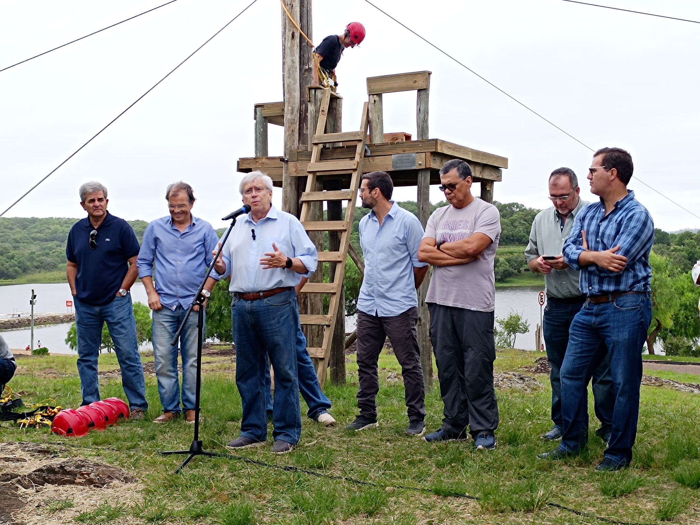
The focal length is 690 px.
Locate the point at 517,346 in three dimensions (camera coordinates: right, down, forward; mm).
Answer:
(17306, 8697, 71062)

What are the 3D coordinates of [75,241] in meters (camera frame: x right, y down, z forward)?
(-2.63, -0.20, 6.59)

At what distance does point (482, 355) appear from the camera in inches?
204

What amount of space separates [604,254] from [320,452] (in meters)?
2.46

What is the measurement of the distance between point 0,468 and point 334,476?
2.26 meters

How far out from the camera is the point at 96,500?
13.4 feet

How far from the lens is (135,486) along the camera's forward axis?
4.33 metres

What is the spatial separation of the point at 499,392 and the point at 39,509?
5.99 meters

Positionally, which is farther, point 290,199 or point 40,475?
point 290,199

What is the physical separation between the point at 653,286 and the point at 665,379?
83.9 ft

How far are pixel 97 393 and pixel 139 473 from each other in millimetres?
2347

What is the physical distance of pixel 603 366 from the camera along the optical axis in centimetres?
532

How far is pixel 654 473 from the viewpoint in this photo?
14.7 feet

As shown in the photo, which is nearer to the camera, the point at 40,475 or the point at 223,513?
the point at 223,513

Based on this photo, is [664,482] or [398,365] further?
[398,365]

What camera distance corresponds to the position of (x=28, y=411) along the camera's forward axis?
7.04 meters

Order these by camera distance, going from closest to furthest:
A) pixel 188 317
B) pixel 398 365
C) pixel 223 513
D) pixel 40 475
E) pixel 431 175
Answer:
1. pixel 223 513
2. pixel 40 475
3. pixel 188 317
4. pixel 431 175
5. pixel 398 365

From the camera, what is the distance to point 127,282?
6.62 metres

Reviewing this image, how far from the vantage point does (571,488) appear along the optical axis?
417 cm

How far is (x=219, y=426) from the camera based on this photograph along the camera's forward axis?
6.05 meters

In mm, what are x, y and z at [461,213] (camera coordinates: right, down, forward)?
(876, -388, 5406)

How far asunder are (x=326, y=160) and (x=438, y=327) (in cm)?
370

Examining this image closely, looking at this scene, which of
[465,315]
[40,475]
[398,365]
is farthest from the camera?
[398,365]
